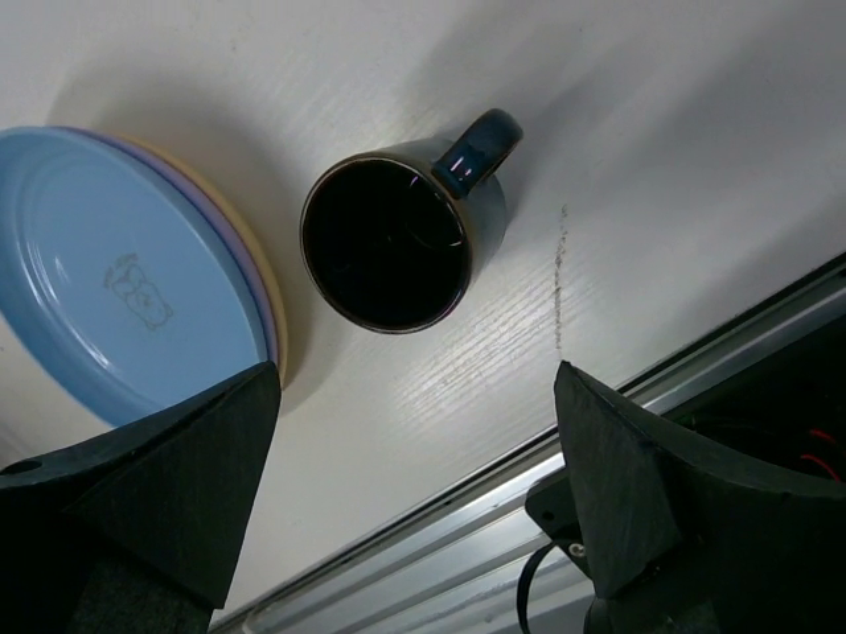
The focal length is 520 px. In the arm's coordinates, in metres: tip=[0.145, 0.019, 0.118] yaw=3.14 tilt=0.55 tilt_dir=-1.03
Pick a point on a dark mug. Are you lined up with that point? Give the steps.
Dark mug: pixel (403, 221)
Spot straight below the gripper: (498, 262)
Gap right in the image ≈ -0.042 m
Gap up in the image ≈ 0.020 m
Image right, in the arm's axes = (cos(yaw), sin(yaw)) = (cos(3.14), sin(3.14)) = (-1.000, 0.002)
Image up, in the arm's axes = (-sin(yaw), cos(yaw)) = (-0.002, -1.000)
Move = gap right · image right + gap up · image up = -0.042 · (-1.000, 0.002) + 0.020 · (-0.002, -1.000) = (0.042, -0.020) m
New position = tip + move = (0.145, 0.019) + (0.042, -0.020) = (0.187, -0.001) m
Distance to move = √(0.042² + (-0.020)²) = 0.047 m
Lined up (within 0.02 m)? 0.047 ≥ 0.02, so no
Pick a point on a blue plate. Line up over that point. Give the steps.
Blue plate: pixel (124, 293)
Spot straight below the gripper: (498, 262)
Gap right in the image ≈ -0.216 m
Gap up in the image ≈ -0.031 m
Image right, in the arm's axes = (cos(yaw), sin(yaw)) = (cos(3.14), sin(3.14)) = (-1.000, 0.002)
Image up, in the arm's axes = (-sin(yaw), cos(yaw)) = (-0.002, -1.000)
Move = gap right · image right + gap up · image up = -0.216 · (-1.000, 0.002) + (-0.031) · (-0.002, -1.000) = (0.216, 0.031) m
New position = tip + move = (0.145, 0.019) + (0.216, 0.031) = (0.361, 0.050) m
Distance to move = √(0.216² + 0.031²) = 0.218 m
Lined up to begin with (within 0.02 m)? 0.218 ≥ 0.02, so no
